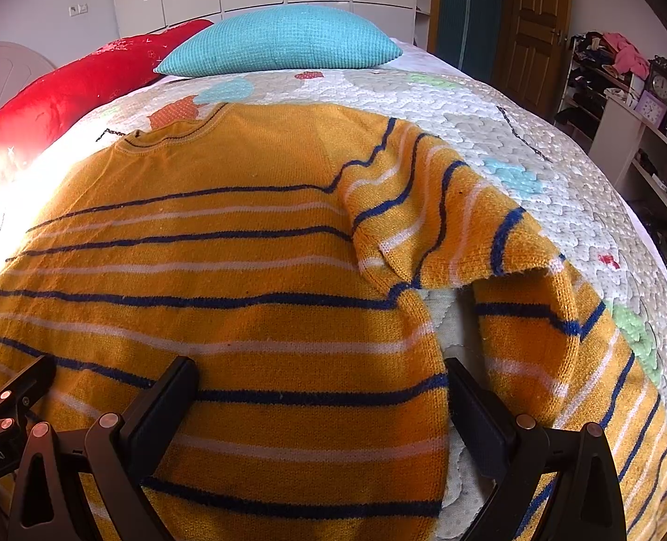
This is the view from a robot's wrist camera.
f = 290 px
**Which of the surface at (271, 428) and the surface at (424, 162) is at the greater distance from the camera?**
The surface at (424, 162).

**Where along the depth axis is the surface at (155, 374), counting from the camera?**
~93 mm.

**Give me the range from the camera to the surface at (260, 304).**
~116 mm.

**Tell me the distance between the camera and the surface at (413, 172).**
~162 mm.

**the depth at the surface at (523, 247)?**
~77 mm.

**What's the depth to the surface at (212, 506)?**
~65 mm.

